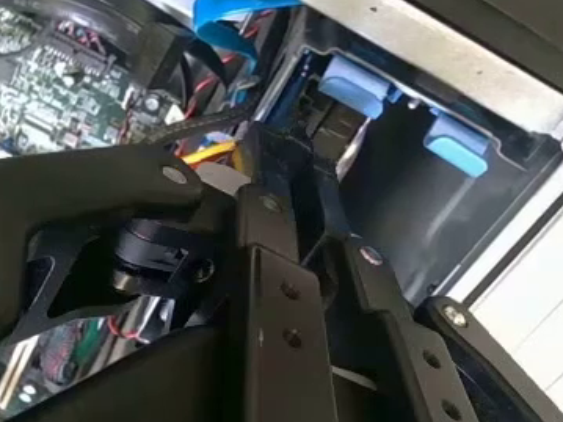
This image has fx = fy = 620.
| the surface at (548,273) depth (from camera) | 368 millimetres |
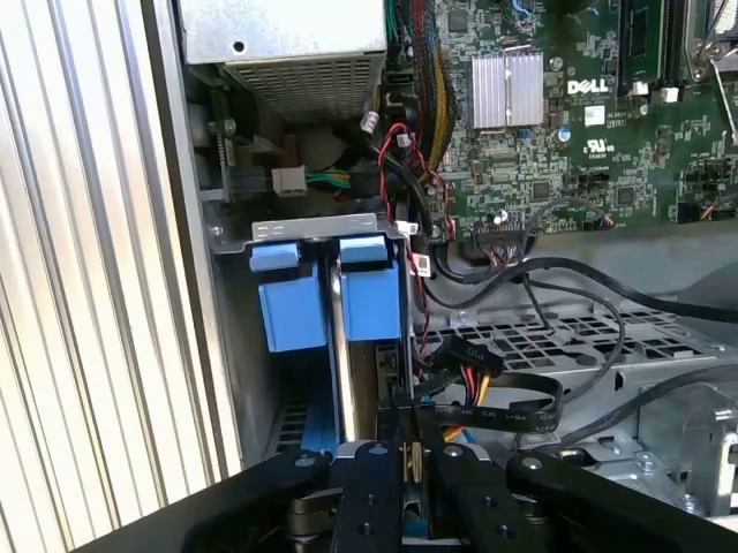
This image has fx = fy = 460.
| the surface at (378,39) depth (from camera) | 142 millimetres |
